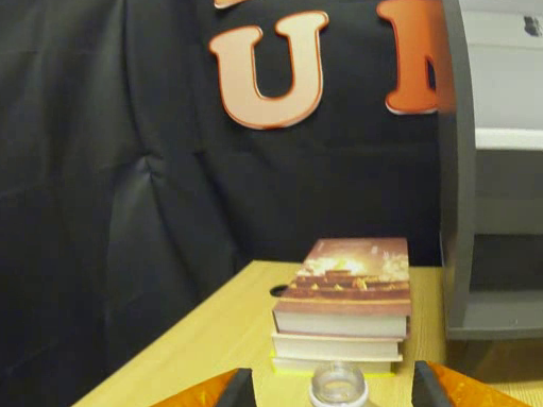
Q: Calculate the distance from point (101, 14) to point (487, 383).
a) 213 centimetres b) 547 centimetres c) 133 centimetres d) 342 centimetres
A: c
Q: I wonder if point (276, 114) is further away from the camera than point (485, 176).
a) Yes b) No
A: a
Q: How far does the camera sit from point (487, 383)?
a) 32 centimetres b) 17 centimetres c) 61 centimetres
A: a
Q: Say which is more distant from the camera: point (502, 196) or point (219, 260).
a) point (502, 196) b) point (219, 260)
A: b
